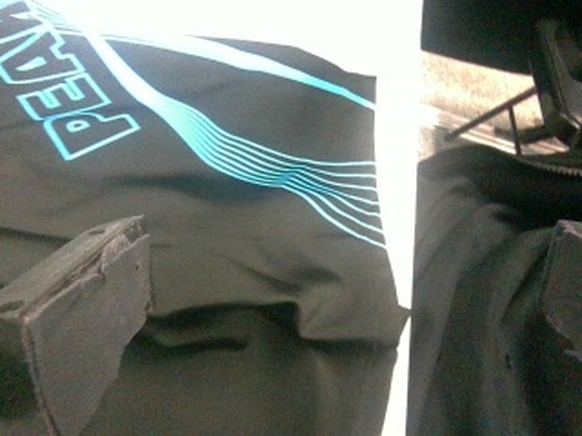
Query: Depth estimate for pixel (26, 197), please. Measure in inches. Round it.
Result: 7 inches.
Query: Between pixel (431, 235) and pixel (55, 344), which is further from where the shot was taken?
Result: Pixel (431, 235).
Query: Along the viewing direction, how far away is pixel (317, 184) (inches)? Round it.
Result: 9 inches.
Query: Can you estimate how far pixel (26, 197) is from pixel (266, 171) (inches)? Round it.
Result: 4 inches.
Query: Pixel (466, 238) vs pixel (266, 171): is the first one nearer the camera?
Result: No.
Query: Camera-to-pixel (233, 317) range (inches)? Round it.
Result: 7 inches.
